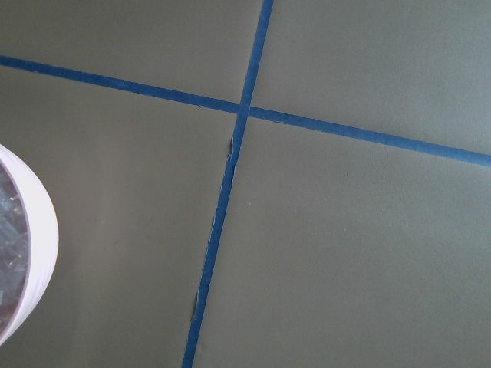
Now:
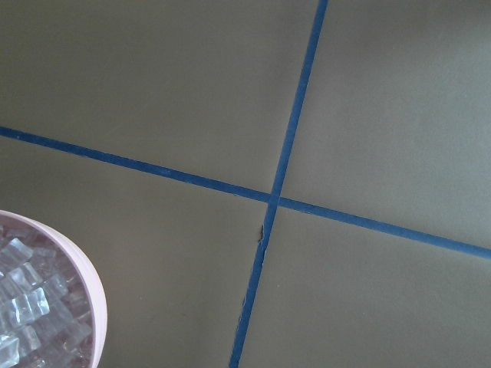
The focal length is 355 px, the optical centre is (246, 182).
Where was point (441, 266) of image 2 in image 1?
[433, 176]
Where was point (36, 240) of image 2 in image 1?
out of view
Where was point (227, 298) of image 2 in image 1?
[195, 219]
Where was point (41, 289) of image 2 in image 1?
out of view
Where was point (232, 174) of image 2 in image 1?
[195, 83]
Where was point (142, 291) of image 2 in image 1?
[103, 215]
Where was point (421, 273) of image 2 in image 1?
[410, 184]
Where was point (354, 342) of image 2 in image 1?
[335, 261]
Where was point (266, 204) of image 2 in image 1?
[235, 115]
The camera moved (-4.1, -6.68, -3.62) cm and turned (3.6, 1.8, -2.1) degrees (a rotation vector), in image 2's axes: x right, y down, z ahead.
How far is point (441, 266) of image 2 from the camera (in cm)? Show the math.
In image 1: (433, 176)
Lens distortion: small
Corrected for the turn = (433, 176) rotated by (-3.6, -1.8, 2.1) degrees = (419, 205)
Shift in y = 205 − 266 = -61 px
Pixels from centre = 205 − 182 = 23 px
Depth = (focal length × move down − pixels from centre × move ahead) / shift = (355 × (-6.68) − 23 × (-3.62)) / (-61) = (-2371.4 − (-83.26)) / (-61) = -2288.14 / (-61) = 37.5 cm
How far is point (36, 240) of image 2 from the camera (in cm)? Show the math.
In image 1: out of view, so can't triangulate
Depth by eye ≈ 33.9 cm
